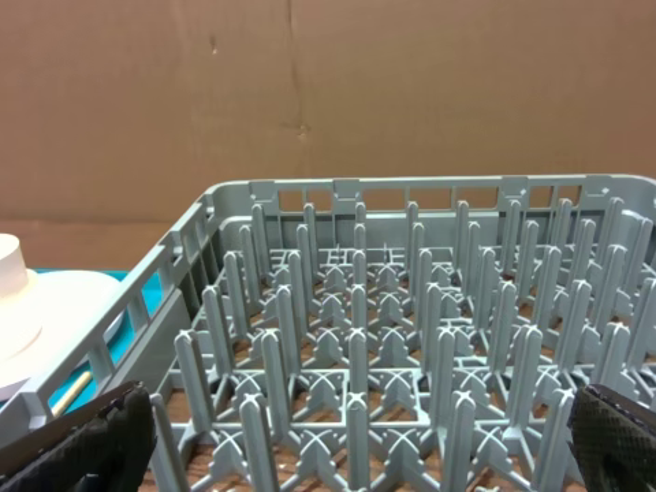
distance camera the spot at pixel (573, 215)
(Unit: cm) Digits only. 48.3
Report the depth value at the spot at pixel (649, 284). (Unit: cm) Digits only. 32.4
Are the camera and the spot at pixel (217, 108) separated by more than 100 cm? no
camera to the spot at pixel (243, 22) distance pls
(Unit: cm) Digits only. 53.8
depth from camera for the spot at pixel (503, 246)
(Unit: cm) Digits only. 48.6
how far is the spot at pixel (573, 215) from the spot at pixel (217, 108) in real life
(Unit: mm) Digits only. 458
